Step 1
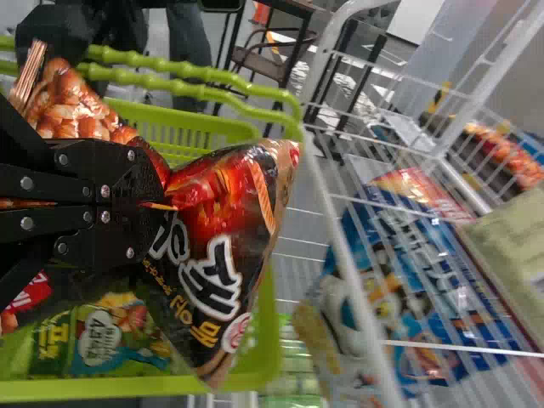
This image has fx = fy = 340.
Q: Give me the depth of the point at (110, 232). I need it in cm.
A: 13.7
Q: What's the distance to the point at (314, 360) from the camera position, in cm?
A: 48.4
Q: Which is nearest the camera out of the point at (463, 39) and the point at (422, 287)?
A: point at (422, 287)
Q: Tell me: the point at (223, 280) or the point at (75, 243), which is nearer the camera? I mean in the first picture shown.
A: point at (75, 243)
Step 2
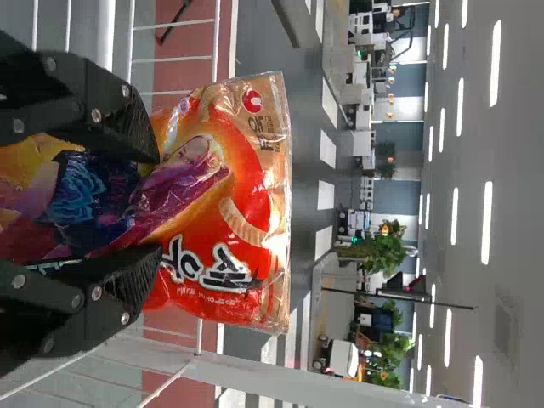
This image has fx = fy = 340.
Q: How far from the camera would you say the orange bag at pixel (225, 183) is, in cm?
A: 15.7
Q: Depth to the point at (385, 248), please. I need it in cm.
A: 700.2
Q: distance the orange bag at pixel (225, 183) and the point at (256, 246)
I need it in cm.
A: 3.4
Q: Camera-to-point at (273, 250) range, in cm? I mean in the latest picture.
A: 16.8
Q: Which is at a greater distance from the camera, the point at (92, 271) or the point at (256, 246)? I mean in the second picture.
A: point at (256, 246)
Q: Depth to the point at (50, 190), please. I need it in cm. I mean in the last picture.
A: 15.3
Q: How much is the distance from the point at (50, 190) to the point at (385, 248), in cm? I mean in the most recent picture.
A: 732.2
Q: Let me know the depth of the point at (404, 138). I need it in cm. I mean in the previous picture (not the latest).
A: 201.6
